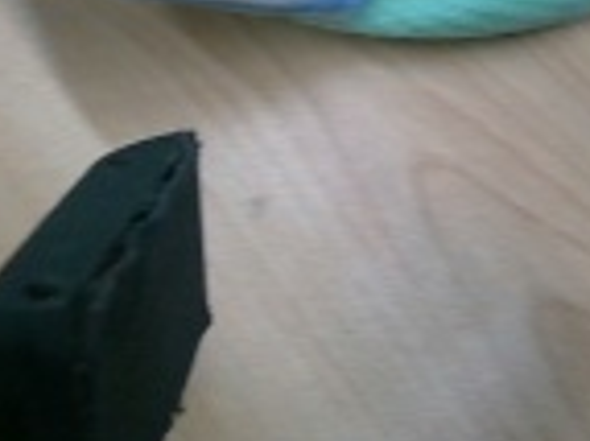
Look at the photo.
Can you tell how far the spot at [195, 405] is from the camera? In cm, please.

13.1 cm

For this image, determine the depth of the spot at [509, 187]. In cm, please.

14.0 cm

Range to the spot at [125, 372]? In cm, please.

7.5 cm

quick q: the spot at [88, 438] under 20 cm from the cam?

Yep

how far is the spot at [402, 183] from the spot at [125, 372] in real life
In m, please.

0.074 m

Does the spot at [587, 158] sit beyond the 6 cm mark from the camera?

Yep

